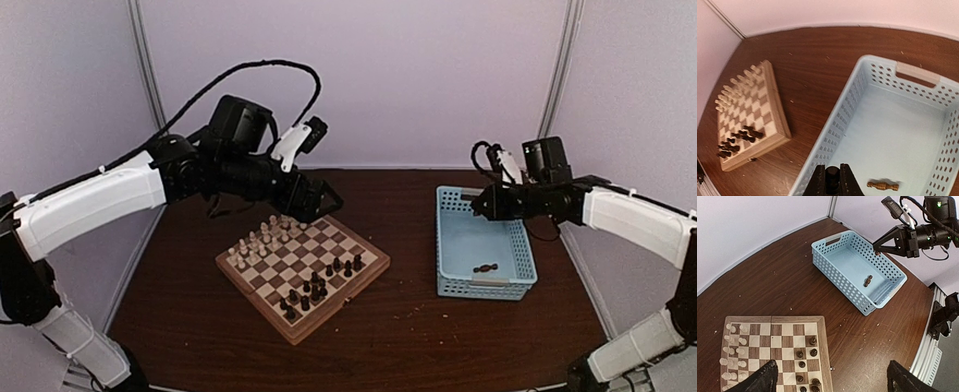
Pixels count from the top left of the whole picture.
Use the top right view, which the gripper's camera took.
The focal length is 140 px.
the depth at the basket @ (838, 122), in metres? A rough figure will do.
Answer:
0.23 metres, roughly.
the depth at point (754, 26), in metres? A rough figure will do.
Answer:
0.60 metres, roughly.
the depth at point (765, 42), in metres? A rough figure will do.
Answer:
0.54 metres, roughly.
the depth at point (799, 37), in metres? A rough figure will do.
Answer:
0.46 metres, roughly.
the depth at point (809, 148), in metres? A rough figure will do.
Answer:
0.28 metres, roughly.
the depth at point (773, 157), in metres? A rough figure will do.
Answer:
0.30 metres, roughly.
